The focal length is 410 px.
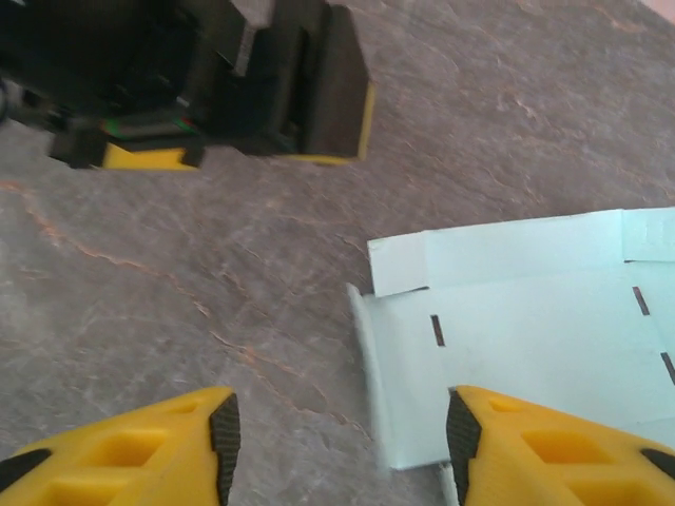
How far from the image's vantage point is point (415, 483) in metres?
0.226

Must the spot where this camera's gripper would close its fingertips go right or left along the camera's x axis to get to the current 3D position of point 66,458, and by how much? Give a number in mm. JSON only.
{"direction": "left", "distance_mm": 42}

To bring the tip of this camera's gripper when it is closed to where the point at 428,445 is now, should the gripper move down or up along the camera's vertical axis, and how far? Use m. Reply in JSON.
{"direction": "down", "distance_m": 0.077}

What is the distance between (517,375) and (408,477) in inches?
3.57

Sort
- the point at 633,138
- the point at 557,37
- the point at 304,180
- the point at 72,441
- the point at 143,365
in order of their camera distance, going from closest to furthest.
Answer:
the point at 72,441, the point at 143,365, the point at 304,180, the point at 633,138, the point at 557,37

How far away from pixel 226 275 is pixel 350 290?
8.2cm

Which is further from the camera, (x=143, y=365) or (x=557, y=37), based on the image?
(x=557, y=37)

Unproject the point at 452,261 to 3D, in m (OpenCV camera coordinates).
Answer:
(0.075, 0.008, 0.279)

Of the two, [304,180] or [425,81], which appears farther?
[425,81]

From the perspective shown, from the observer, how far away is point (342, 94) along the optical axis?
6.01 inches

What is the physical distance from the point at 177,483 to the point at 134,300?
222 millimetres

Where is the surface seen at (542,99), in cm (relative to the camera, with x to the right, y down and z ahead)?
(17.5, -13.1, 35.6)

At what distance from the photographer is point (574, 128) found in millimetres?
345

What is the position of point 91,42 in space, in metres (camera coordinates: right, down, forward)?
(-0.074, -0.061, 0.120)

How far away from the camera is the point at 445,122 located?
1.108 ft

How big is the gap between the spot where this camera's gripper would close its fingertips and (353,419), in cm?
15.8

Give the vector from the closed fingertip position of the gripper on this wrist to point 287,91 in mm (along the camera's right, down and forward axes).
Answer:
(-18, -86, 38)

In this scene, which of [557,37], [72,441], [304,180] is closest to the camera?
[72,441]

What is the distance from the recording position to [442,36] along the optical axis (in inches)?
15.04

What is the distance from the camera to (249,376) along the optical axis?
0.244m

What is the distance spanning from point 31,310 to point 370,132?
263mm

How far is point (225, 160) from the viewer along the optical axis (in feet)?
1.009

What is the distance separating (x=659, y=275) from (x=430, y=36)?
0.275 meters

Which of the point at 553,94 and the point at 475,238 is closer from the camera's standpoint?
the point at 475,238

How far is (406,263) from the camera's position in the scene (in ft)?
0.895

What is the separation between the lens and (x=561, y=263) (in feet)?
0.938

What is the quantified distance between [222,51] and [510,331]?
0.763ft
